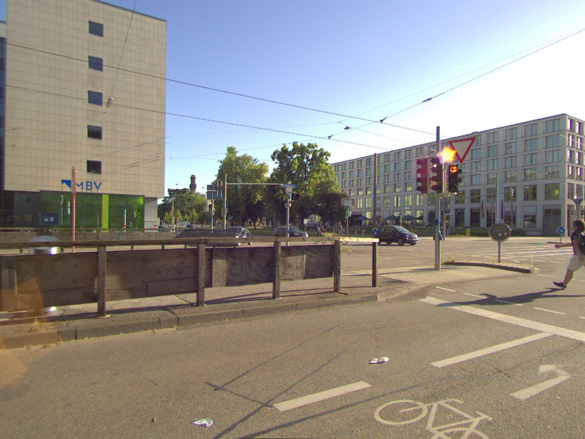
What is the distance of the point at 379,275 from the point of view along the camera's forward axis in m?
9.63

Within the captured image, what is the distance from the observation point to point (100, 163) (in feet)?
115

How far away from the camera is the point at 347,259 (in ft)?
46.9

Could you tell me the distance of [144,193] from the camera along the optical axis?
3743 centimetres

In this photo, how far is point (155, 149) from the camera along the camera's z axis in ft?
125

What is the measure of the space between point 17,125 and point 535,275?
39.2m

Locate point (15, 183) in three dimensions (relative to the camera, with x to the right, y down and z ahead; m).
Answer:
(-25.04, -3.12, 31.31)

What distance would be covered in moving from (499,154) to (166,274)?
91.4 meters

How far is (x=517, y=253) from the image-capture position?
18.8 m

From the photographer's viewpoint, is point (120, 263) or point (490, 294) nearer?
point (120, 263)

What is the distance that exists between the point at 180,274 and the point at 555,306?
6.79 metres

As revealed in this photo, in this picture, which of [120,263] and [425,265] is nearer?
[120,263]

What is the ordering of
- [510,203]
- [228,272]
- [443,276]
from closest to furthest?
[228,272] < [443,276] < [510,203]

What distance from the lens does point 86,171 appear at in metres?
34.5

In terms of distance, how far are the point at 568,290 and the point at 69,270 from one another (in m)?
10.1

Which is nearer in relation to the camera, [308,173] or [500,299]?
[500,299]

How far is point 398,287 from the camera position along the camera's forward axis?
7.90 m

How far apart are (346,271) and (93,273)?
6872 mm

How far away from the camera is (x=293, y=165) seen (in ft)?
206

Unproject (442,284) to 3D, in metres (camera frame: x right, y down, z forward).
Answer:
(3.59, 1.49, 8.86)

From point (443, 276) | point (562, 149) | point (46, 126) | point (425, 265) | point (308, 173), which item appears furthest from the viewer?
point (562, 149)

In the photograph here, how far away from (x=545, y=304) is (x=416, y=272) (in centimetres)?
360

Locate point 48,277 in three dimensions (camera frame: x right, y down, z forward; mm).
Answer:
(-3218, 738, 4577)
